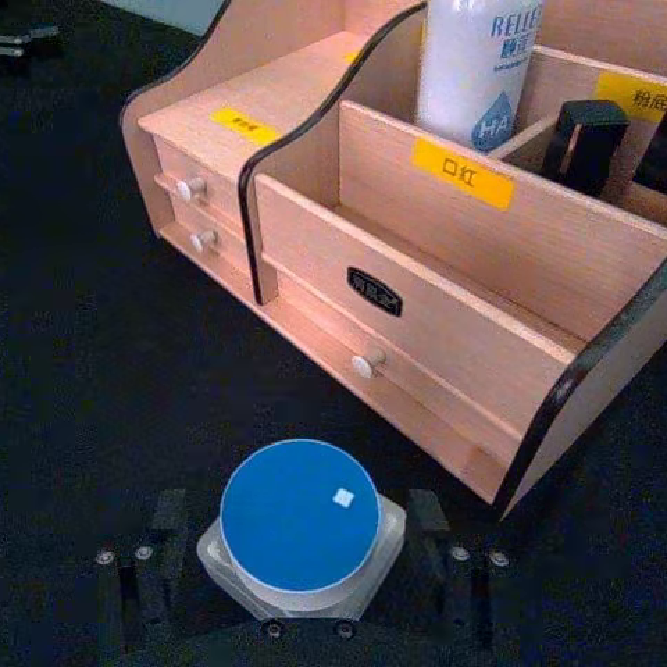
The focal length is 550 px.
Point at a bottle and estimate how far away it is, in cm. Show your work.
Pixel: (480, 40)
Endpoints: (421, 64), (524, 77)
Apparent span = √((524 - 421)² + (77 - 64)²) = 104 px
True span ≈ 4.3 cm
Depth = focal length × true span / apparent span = 550 × 4.3 / 104 = 22.7 cm
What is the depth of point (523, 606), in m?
0.205
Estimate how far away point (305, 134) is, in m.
0.264
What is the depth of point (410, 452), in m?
0.254
